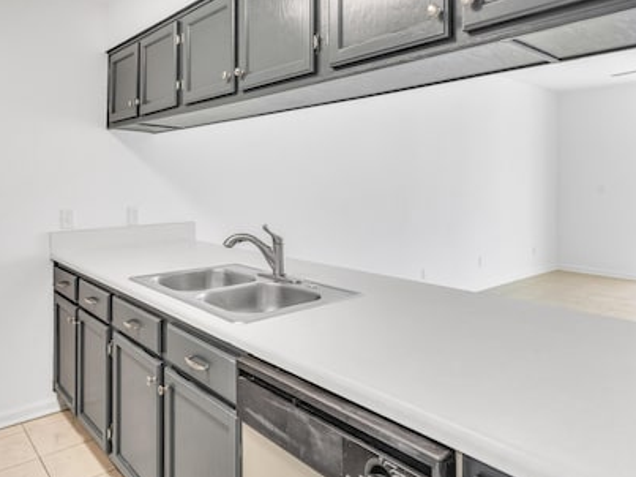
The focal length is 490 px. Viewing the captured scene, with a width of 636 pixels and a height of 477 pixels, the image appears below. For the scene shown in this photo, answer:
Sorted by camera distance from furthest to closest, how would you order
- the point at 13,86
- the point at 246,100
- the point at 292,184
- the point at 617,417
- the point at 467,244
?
the point at 467,244 > the point at 292,184 > the point at 13,86 > the point at 246,100 > the point at 617,417

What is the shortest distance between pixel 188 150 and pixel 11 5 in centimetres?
122

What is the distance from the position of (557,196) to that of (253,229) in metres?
5.56

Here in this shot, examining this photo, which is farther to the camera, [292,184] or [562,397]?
[292,184]

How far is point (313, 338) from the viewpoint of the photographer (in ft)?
4.13

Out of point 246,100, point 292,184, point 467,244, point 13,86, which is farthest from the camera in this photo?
point 467,244

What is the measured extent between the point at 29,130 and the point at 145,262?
1073mm

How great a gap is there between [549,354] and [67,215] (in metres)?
2.55

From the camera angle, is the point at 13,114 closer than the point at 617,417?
No

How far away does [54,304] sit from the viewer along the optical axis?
8.92 ft

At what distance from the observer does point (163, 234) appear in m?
3.04

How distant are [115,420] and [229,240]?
88 centimetres

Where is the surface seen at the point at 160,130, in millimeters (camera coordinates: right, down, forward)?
(-959, -655, 2858)

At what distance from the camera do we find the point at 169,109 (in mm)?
2214

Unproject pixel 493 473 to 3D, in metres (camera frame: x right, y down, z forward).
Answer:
(0.27, 0.37, 0.82)

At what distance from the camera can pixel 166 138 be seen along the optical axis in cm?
302

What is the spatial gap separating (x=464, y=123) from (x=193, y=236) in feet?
9.53

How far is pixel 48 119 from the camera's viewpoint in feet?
8.64

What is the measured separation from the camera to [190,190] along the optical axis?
121 inches

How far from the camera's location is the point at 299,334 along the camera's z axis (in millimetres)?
1293

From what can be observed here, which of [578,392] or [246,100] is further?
[246,100]

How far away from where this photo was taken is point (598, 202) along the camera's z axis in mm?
6696

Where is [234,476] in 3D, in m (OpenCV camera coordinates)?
(-0.23, 0.64, 1.35)
